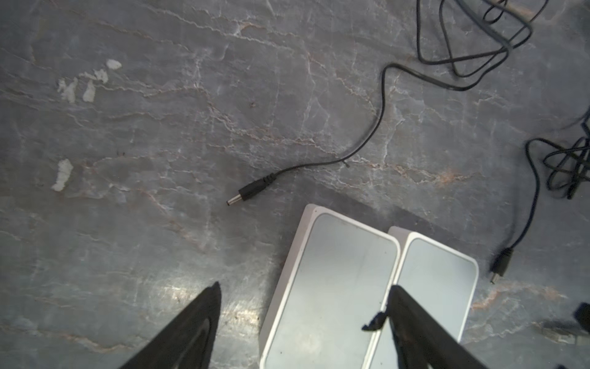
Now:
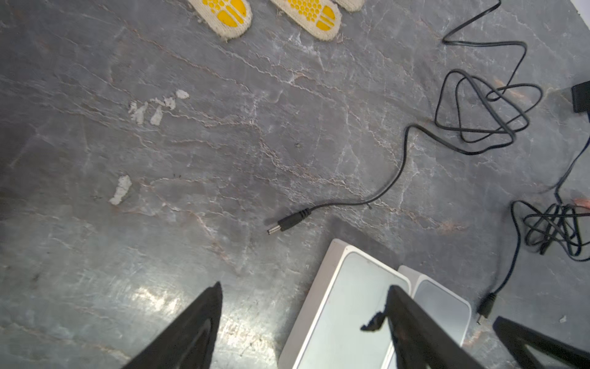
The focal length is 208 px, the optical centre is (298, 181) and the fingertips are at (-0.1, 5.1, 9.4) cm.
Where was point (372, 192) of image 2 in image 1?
[348, 148]
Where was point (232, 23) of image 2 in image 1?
out of view
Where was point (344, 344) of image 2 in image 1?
[325, 315]
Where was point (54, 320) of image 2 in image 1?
[15, 312]
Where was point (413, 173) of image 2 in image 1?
[397, 121]
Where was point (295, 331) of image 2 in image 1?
[272, 305]
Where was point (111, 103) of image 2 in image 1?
[37, 84]
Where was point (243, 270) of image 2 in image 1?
[208, 247]
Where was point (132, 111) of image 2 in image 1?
[62, 89]
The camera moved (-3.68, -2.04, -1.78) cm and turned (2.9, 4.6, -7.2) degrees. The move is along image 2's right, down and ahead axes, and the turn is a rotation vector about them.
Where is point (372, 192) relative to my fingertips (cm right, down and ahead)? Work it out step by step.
In image 1: (348, 148)
Lens distortion: small
Corrected for the turn = (348, 148) rotated by (-2.9, -4.6, 7.2) degrees = (333, 164)
Parallax in x = 333 - 372 = -39 px
Pixels from centre = 333 - 298 = 35 px
Depth = (focal length × move right - pixels from centre × move ahead) / parallax = (208 × (-3.68) - 35 × (-1.78)) / (-39) = (-765.44 - (-62.3)) / (-39) = -703.14 / (-39) = 18.0 cm
Right of the camera = (x - centre x) × depth / focal length = (372 - 298) × 18.0 / 208 = 6.4 cm
Down from the camera = (y - centre y) × depth / focal length = (192 - 181) × 18.0 / 208 = 1.0 cm
From the fingertips = (right, down, depth) - fingertips = (6.4, 1.0, 18.0) - (-0.1, 5.1, 9.4) = (6.5, -4.1, 8.6) cm
Between the fingers? no
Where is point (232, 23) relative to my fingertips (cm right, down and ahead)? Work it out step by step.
In image 1: out of view, so can't triangulate
Depth ≈ 14.5 cm
Right of the camera ≈ -4.6 cm
Down from the camera ≈ -10.3 cm
From the fingertips = (right, down, depth) - fingertips = (-4.6, -10.3, 14.5) - (-0.1, 5.1, 9.4) = (-4.5, -15.4, 5.1) cm
Between the fingers? no
